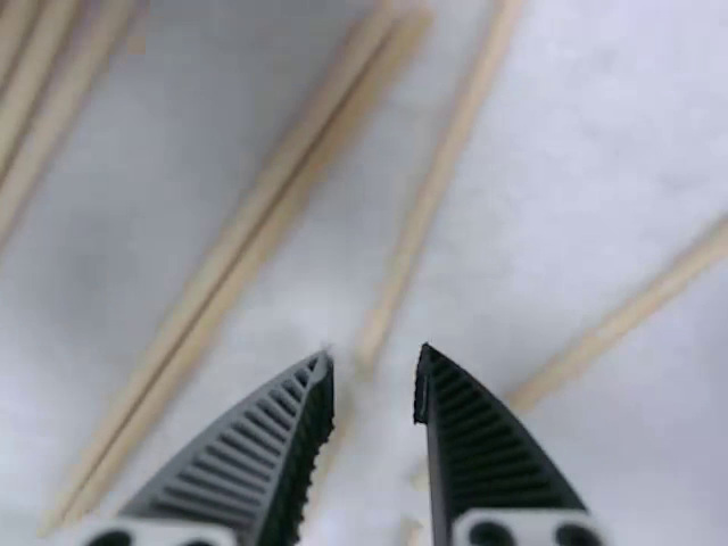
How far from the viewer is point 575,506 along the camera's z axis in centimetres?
7.8

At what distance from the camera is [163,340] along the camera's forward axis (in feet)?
0.497

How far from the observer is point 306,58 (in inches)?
4.79

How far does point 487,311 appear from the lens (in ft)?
0.478

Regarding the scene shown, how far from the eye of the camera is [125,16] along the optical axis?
0.119m

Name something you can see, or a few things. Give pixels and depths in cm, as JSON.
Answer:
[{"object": "white tabletop", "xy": [592, 137], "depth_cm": 12.6}]

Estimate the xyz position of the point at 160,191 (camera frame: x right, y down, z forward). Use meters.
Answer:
(-0.053, -0.022, 0.135)

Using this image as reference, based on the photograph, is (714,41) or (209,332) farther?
(209,332)

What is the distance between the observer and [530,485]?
82 mm

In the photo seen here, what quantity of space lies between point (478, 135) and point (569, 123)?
0.072 ft

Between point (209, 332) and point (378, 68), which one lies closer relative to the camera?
point (378, 68)

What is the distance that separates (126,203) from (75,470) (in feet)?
0.318

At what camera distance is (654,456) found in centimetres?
16.4

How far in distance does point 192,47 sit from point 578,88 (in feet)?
0.300

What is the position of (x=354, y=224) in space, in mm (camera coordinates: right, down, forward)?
(-3, -13, 137)

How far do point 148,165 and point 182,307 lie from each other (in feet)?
0.133

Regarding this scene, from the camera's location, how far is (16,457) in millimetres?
170

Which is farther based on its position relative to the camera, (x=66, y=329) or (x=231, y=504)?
(x=66, y=329)
